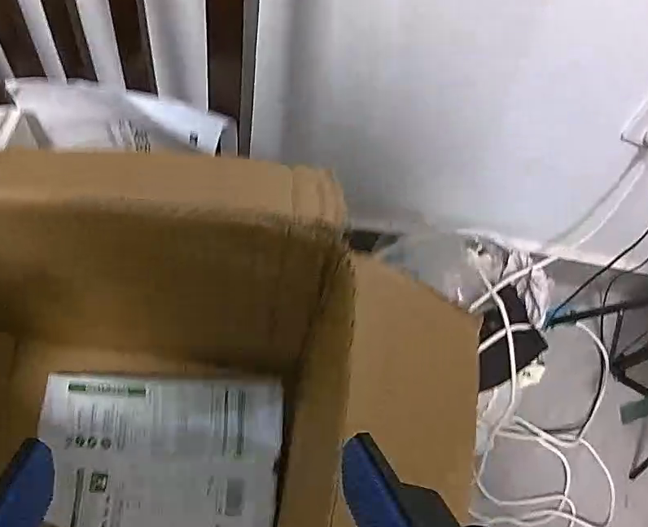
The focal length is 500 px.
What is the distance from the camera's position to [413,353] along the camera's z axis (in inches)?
7.45

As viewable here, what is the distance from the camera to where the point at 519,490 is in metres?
0.751

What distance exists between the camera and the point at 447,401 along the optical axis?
19.4 cm

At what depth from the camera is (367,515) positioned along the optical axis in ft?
0.318

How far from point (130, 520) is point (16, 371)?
0.137 meters

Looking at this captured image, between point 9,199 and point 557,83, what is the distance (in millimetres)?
575

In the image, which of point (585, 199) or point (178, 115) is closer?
point (178, 115)

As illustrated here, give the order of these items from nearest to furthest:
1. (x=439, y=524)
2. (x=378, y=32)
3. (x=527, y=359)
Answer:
1. (x=439, y=524)
2. (x=378, y=32)
3. (x=527, y=359)

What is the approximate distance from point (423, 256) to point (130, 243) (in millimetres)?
628

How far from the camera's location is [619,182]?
66.4 centimetres

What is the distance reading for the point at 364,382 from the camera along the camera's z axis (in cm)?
16.9

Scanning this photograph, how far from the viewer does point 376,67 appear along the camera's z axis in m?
0.536

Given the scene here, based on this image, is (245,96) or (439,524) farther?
(245,96)

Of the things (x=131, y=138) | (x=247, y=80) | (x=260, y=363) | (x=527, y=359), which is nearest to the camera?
(x=260, y=363)

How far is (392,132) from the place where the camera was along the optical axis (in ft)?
2.064

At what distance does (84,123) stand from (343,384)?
1.091ft

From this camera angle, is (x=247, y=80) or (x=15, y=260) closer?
(x=15, y=260)

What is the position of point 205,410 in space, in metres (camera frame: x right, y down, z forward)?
(-0.077, 0.098, 0.317)

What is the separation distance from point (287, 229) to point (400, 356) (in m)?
0.065

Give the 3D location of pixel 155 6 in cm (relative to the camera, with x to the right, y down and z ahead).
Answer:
(-10.6, -18.2, 30.2)

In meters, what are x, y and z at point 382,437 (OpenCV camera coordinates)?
(0.022, 0.059, 0.165)

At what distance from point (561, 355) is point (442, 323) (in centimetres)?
78.9

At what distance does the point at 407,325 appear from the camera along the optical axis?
0.192 metres
